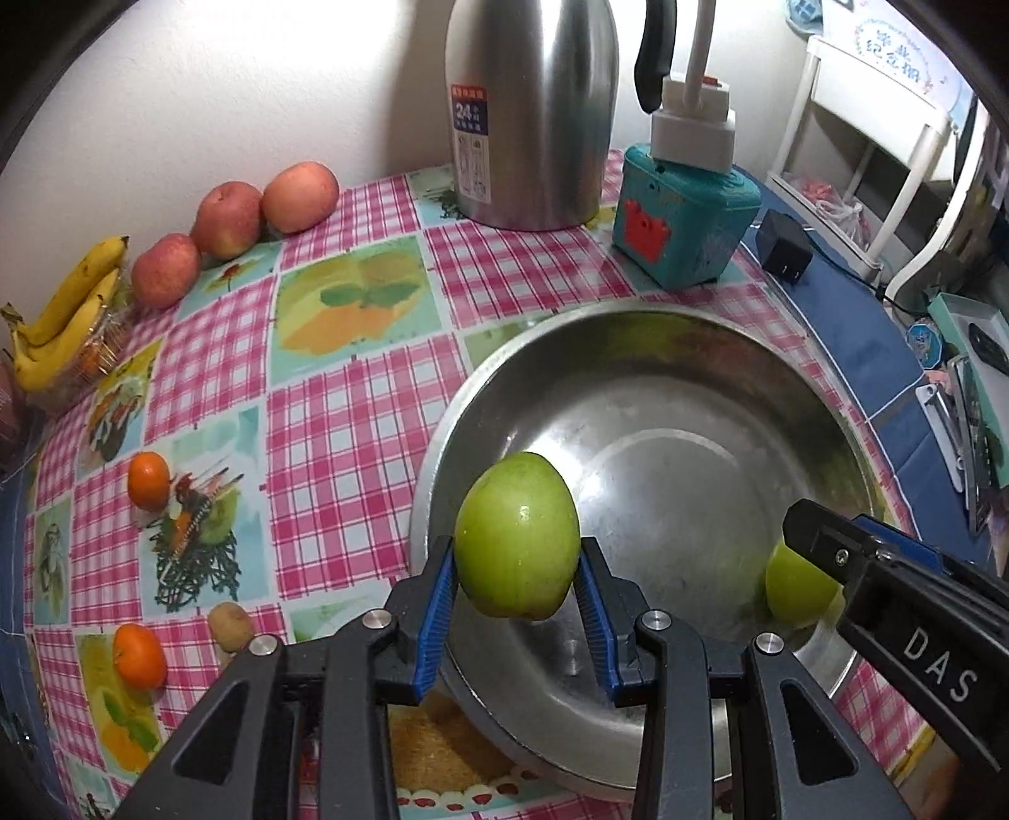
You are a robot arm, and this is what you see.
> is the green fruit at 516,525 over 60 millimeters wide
No.
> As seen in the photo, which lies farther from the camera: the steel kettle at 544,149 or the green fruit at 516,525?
The steel kettle.
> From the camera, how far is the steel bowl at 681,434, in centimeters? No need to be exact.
19 centimeters.
